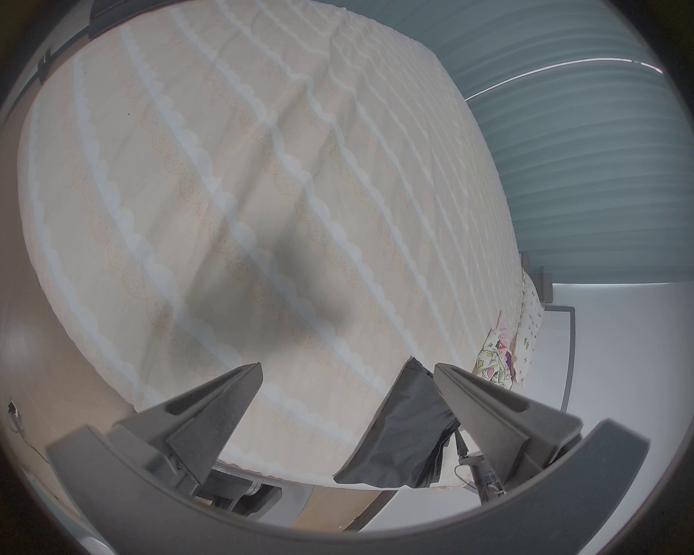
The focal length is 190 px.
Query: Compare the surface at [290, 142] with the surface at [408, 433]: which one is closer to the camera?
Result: the surface at [290, 142]
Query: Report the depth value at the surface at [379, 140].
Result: ~22.5 cm
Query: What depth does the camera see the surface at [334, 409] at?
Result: ~18.1 cm
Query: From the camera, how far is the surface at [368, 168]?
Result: ~21.2 cm
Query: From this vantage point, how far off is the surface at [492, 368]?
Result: ~40.5 cm
